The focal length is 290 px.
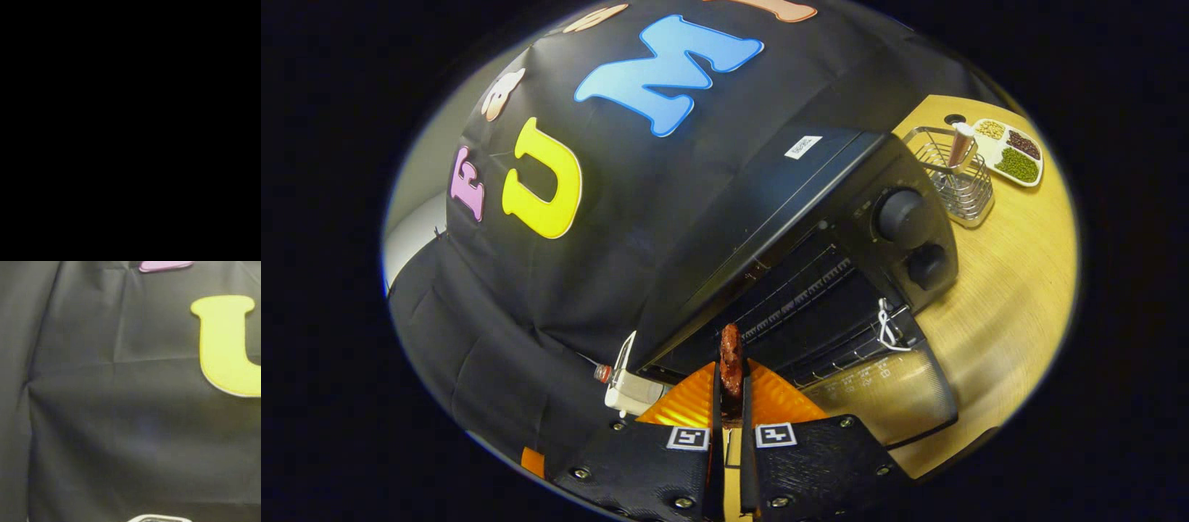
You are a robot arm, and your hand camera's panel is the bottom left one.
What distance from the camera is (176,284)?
31.98 inches

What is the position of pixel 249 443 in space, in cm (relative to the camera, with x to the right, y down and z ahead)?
(28.2, 13.4, 63.0)

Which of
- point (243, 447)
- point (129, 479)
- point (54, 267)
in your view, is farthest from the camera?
point (54, 267)

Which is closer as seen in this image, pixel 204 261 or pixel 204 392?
pixel 204 392

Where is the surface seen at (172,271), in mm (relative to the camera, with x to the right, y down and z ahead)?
(109, -434, 829)

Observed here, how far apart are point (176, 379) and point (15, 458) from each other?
0.487 meters

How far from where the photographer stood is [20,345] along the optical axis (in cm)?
80.7

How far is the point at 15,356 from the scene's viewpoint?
787 mm

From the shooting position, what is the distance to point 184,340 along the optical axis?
755 millimetres

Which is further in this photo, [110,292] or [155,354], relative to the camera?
[110,292]

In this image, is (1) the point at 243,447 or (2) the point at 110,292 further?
(2) the point at 110,292

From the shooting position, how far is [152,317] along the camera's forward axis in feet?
2.658

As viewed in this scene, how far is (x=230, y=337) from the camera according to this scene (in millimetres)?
707

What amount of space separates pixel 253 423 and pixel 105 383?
408 mm

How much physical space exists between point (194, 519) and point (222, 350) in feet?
1.630

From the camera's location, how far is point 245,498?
605mm

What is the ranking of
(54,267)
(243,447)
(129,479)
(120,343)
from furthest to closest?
(54,267), (120,343), (129,479), (243,447)

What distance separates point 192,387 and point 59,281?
66.7 cm

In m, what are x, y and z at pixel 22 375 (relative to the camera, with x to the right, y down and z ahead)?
(-0.314, -0.063, 0.796)

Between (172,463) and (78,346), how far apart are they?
47.7cm

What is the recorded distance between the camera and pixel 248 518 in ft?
1.942

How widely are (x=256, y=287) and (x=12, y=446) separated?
2.719ft

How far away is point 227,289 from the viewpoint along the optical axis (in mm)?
754
